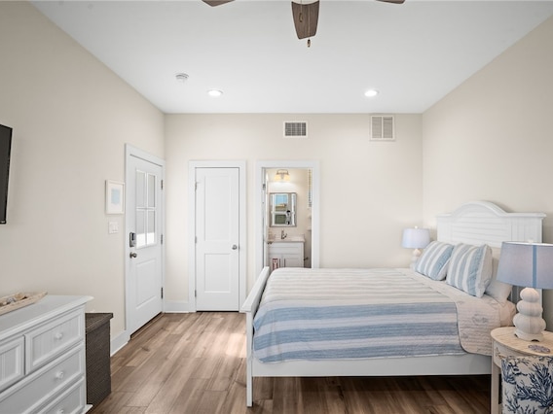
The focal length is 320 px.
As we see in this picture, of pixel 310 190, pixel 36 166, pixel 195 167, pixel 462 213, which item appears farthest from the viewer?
pixel 310 190

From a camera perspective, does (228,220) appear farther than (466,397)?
Yes

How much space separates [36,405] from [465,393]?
283cm

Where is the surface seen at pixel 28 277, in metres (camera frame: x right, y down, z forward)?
(-1.64, 0.47, 2.08)

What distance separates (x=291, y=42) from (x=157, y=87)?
1719 millimetres

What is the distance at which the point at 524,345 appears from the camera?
195 cm

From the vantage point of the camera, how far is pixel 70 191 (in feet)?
8.22

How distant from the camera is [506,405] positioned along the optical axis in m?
1.53

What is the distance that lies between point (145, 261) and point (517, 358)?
11.7 ft

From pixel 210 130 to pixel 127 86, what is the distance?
1.26 m

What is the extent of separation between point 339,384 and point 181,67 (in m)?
3.14

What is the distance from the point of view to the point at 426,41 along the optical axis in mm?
2565

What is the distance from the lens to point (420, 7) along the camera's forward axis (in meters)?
2.15

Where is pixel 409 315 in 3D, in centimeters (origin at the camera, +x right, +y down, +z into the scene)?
(97, 80, 232)

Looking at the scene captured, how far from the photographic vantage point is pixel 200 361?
2941 mm

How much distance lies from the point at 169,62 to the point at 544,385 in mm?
3411

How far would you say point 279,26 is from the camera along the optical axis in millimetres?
2366

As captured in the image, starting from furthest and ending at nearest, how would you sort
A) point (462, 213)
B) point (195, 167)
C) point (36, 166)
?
point (195, 167)
point (462, 213)
point (36, 166)

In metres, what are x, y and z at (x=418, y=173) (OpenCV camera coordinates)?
(1.97, -0.47, 4.40)

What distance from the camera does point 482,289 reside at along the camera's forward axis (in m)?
2.49

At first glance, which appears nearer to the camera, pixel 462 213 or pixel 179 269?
pixel 462 213

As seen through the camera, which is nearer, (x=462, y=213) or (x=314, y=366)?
(x=314, y=366)

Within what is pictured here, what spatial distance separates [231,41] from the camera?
2.55 metres
